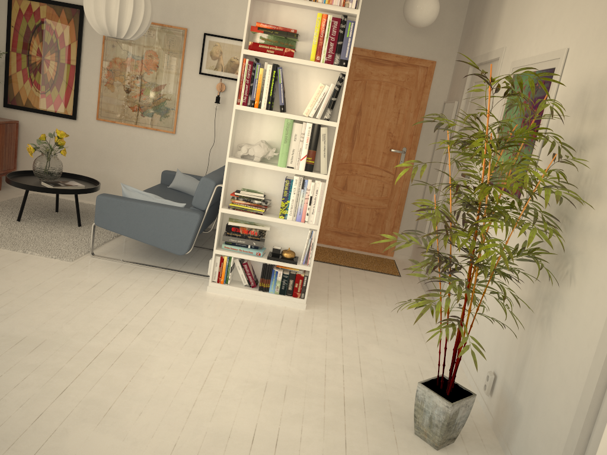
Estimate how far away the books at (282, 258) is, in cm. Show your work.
Edges: (267, 256), (297, 260)
True size ≈ 21.8 cm
Size in the image = √((297 - 267)² + (260 - 256)²) = 30 px
Focal length ≈ 530 px
Depth = focal length · true size / size in the image = 530 · 21.8 / 30 = 385.1 cm
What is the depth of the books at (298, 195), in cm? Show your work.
Edges: (302, 176), (294, 220)
True size ≈ 31.8 cm
Size in the image = √((302 - 294)² + (220 - 176)²) = 45 px
Depth = focal length · true size / size in the image = 530 · 31.8 / 45 = 374.5 cm
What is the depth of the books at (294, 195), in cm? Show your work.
Edges: (298, 176), (290, 220)
True size ≈ 32.0 cm
Size in the image = √((298 - 290)² + (220 - 176)²) = 45 px
Depth = focal length · true size / size in the image = 530 · 32.0 / 45 = 376.9 cm
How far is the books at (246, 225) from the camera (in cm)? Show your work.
Edges: (228, 221), (269, 228)
True size ≈ 30.2 cm
Size in the image = √((269 - 228)² + (228 - 221)²) = 42 px
Depth = focal length · true size / size in the image = 530 · 30.2 / 42 = 381.1 cm
